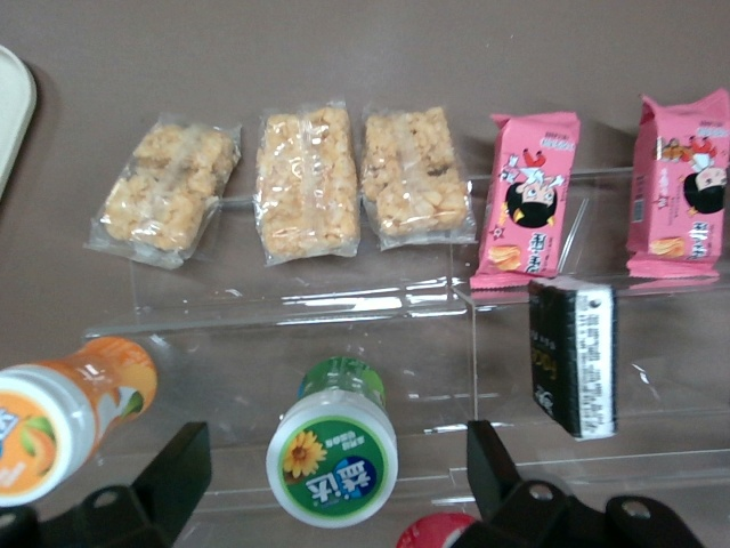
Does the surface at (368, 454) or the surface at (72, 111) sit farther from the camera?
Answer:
The surface at (72, 111) is farther.
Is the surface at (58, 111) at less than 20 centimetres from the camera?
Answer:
nope
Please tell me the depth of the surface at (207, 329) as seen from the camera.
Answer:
It's 34.5 centimetres away.
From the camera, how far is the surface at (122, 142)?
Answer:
33.9 centimetres, roughly.
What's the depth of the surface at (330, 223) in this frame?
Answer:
Looks like 29.3 centimetres.
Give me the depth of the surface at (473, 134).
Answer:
It's roughly 34.3 centimetres from the lens.
